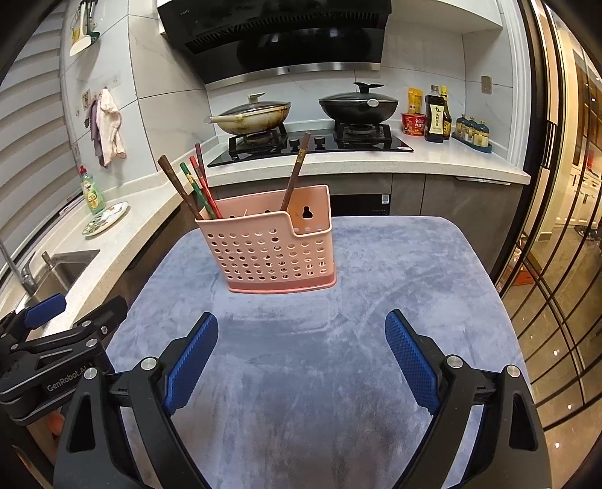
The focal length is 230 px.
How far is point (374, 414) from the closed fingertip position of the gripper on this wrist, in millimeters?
178

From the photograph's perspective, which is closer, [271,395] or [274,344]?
[271,395]

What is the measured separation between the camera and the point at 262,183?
722 mm

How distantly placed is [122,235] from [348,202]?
0.693 m

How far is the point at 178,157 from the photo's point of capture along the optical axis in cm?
82.1

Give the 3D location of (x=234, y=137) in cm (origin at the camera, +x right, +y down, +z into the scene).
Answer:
(-28.0, -47.3, 84.7)

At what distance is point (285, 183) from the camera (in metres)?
0.718

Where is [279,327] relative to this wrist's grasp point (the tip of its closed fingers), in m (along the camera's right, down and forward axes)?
(-0.034, 0.069, 0.187)

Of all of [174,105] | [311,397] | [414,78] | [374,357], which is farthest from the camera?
[414,78]

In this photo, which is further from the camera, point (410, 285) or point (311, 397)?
point (410, 285)

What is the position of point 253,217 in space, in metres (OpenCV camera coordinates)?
(-0.060, -0.044, 0.279)

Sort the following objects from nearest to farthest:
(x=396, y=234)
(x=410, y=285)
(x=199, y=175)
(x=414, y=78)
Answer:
(x=199, y=175)
(x=410, y=285)
(x=396, y=234)
(x=414, y=78)

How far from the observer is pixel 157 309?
1.208 feet

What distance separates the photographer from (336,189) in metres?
0.724

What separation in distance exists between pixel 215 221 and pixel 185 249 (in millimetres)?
277

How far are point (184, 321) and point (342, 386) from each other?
268 mm

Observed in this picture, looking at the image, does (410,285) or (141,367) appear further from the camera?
(410,285)

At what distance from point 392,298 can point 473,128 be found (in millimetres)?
1029

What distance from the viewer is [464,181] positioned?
0.643 metres

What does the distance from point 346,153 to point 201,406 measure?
2.495 feet

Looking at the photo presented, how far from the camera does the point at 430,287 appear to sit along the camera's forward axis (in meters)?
0.327

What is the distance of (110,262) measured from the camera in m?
0.388

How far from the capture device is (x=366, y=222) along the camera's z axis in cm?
48.7

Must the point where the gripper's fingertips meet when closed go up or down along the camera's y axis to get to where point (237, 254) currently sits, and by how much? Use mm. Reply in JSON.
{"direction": "up", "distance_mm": 34}

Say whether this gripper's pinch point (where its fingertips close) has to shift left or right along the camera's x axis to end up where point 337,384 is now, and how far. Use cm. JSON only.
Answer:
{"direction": "right", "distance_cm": 4.0}

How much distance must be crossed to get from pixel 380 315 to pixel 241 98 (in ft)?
4.022

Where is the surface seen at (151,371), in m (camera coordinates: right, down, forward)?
(-0.055, 0.043, 0.064)
